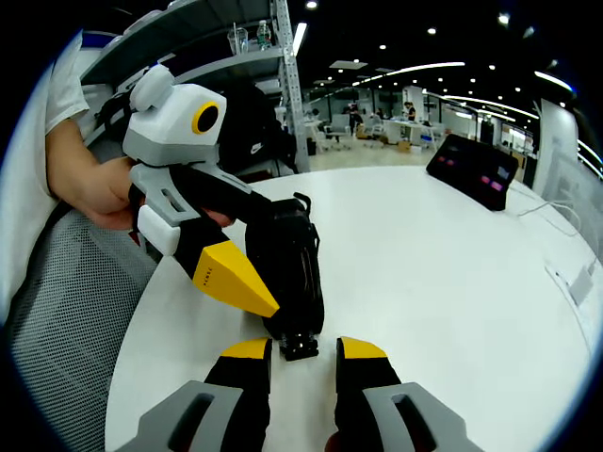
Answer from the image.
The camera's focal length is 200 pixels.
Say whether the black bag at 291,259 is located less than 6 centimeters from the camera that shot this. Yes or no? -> no
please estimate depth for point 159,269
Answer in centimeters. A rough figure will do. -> 24
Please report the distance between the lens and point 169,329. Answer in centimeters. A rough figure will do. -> 16
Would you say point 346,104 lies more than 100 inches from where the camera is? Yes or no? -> yes
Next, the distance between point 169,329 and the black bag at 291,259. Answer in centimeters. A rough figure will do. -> 16
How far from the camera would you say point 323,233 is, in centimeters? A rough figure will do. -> 27
